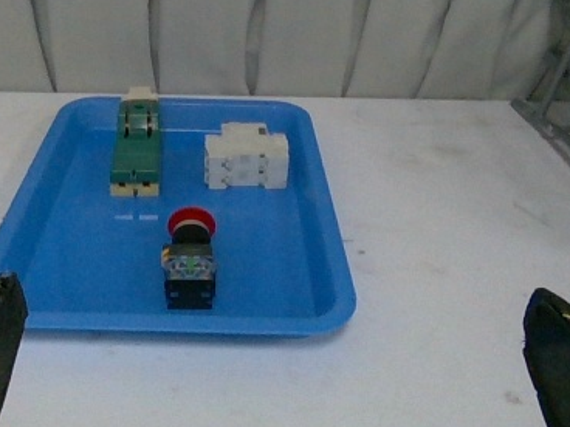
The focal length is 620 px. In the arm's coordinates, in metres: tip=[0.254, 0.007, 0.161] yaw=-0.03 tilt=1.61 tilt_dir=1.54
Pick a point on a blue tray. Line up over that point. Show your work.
Blue tray: pixel (79, 245)
Going straight down, the gripper lands: below the picture
Error right in the picture ~ -0.110 m
Error up in the picture ~ 0.346 m
Picture right, in the arm's axes = (cos(yaw), sin(yaw)) = (cos(-0.03), sin(-0.03)) = (1.000, -0.030)
Picture up, in the arm's axes = (-sin(yaw), cos(yaw)) = (0.030, 1.000)
Move = error right * picture right + error up * picture up = -0.110 * (1.000, -0.030) + 0.346 * (0.030, 1.000) = (-0.100, 0.349) m
Goal = tip + move = (0.254, 0.007) + (-0.100, 0.349) = (0.154, 0.356) m
Distance to move = sqrt((-0.100)**2 + 0.349**2) = 0.363 m
Lined up before moving (within 0.02 m)? 0.363 >= 0.02, so no
